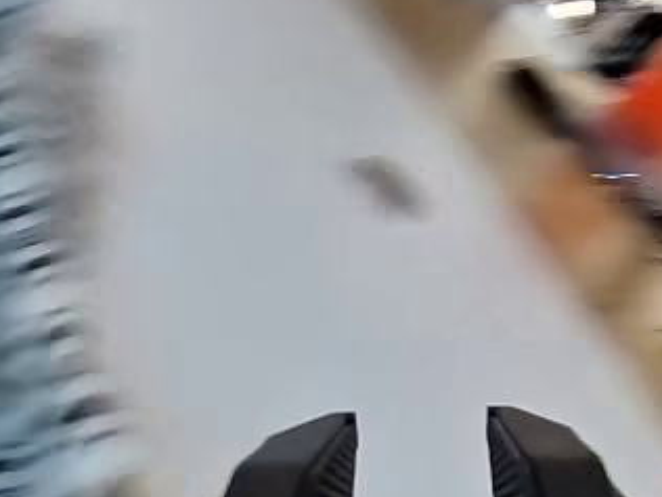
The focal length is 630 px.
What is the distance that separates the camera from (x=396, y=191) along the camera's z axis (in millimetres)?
369

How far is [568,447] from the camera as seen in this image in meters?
0.07

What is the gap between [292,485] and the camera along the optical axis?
0.07 metres

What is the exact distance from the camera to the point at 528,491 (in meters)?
0.07

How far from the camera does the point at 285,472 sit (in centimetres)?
7.6
